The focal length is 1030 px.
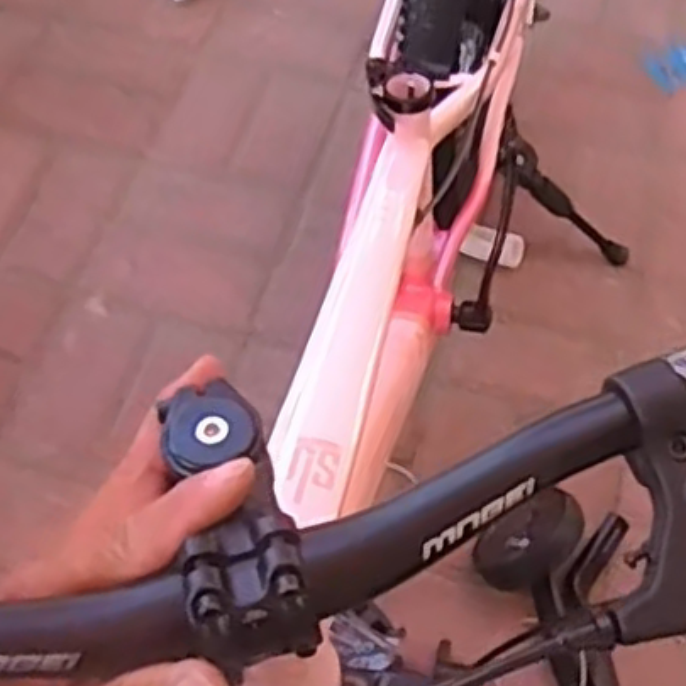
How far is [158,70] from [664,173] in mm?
617

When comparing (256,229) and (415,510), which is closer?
(415,510)

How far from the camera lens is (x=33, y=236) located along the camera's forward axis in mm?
1140

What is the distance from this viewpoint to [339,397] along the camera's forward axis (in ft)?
1.879

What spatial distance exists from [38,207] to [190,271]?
18.5cm

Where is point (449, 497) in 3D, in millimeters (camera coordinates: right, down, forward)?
(36, 51, 338)

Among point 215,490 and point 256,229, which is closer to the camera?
point 215,490

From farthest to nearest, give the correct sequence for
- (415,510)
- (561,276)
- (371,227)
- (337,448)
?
(561,276) → (371,227) → (337,448) → (415,510)

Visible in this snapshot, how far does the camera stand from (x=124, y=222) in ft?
3.734

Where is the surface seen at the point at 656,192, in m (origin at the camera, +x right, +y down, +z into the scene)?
(0.373, -0.179, 1.205)

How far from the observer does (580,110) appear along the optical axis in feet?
4.045

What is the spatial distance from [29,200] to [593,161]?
64.9 centimetres

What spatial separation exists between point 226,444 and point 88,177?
2.829ft

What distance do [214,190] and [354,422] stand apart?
2.193 ft

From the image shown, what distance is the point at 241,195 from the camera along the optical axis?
1174 millimetres

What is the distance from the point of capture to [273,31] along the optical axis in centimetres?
131.8

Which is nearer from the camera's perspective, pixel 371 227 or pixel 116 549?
pixel 116 549

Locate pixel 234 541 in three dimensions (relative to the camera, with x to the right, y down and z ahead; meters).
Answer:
(-0.035, 0.065, 0.340)

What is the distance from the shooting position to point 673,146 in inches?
48.78

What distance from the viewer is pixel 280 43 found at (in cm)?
130.8

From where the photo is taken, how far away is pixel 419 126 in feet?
2.451

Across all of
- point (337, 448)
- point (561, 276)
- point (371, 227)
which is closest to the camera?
point (337, 448)
